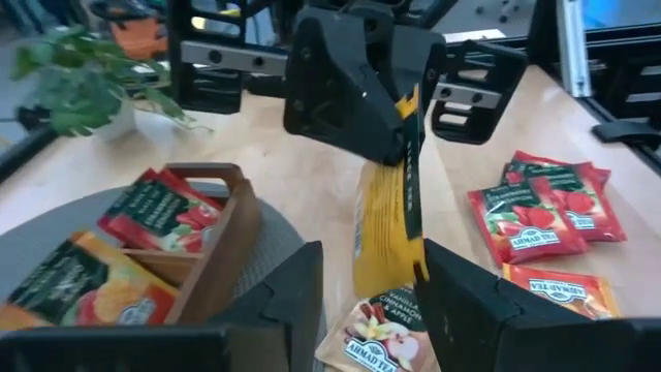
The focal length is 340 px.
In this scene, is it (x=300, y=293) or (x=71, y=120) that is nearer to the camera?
(x=300, y=293)

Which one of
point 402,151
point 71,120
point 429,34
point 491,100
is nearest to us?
point 402,151

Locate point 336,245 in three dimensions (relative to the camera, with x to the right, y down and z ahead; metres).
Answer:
(0.002, 0.047, 0.281)

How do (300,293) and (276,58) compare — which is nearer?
(300,293)

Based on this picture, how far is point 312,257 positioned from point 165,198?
21.2 centimetres

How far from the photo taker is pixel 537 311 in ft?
0.198

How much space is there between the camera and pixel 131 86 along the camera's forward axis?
43.7 cm

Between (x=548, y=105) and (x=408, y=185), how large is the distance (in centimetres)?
40.5

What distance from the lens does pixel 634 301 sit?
0.706 ft

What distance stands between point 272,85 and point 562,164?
272 mm

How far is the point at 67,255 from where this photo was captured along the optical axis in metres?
0.203

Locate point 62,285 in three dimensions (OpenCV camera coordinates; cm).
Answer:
(-16.0, 5.7, 19.5)

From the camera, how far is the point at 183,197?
0.270 m

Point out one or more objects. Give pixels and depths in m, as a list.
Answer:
- orange-yellow tea sachet (384, 233): 0.110 m
- wooden tray (225, 227): 0.243 m

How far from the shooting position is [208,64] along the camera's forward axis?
0.163 m

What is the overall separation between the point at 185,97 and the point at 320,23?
0.263 ft

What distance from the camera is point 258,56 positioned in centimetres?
15.9

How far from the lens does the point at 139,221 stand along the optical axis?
24.0cm
